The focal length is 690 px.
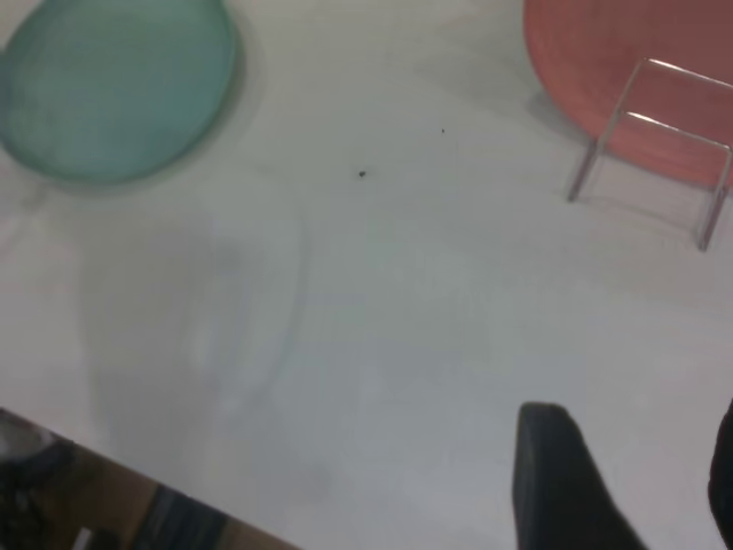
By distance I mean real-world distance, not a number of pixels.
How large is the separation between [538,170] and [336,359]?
0.633 ft

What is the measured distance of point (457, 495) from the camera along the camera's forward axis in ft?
1.366

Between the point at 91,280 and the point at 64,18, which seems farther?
the point at 64,18

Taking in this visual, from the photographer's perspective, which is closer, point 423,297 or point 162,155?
point 423,297

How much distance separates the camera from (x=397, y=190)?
0.504 metres

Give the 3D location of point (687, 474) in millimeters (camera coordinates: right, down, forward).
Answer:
(185, 110, 397)

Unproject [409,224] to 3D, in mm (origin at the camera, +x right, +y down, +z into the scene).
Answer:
(35, -40, 492)

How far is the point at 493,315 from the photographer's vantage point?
0.455m

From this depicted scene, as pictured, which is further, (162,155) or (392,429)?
(162,155)

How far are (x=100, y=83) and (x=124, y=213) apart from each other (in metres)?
0.131

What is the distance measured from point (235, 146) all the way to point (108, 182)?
10.4 centimetres

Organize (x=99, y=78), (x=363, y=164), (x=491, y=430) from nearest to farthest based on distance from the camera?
1. (x=491, y=430)
2. (x=363, y=164)
3. (x=99, y=78)

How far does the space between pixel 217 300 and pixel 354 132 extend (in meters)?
0.164

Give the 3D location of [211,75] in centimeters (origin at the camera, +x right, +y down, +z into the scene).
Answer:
(-12.2, -16.8, 57.3)

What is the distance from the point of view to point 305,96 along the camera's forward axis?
21.72 inches

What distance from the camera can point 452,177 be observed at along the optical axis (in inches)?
19.67

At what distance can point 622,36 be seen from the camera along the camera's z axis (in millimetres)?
460

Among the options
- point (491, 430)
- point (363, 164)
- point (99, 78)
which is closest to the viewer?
point (491, 430)

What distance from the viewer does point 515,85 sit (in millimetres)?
519

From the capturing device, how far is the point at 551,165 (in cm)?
48.8

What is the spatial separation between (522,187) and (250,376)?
228 mm

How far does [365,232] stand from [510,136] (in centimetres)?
12.5

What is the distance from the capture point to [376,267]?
0.484m
